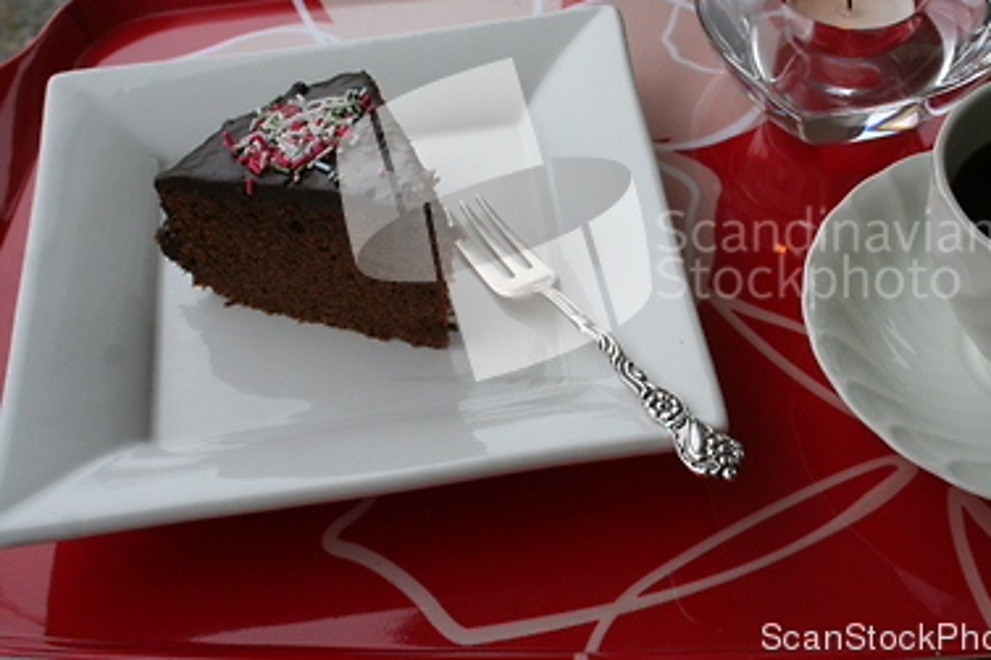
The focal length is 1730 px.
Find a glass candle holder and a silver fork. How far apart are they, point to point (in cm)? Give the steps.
Glass candle holder: at (852, 27), depth ≈ 52.1 cm
Silver fork: at (542, 280), depth ≈ 47.1 cm
Offset across the image ≈ 11.7 cm
Depth offset = 52.1 − 47.1 = 5.0 cm
Total distance = √(offset across the image² + depth offset²) = √(11.7² + 5.0²) = 12.7 cm
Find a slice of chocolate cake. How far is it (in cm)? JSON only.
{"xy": [300, 216], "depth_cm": 49.4}
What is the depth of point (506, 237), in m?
0.486
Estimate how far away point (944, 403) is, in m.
0.428
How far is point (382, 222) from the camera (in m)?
0.490
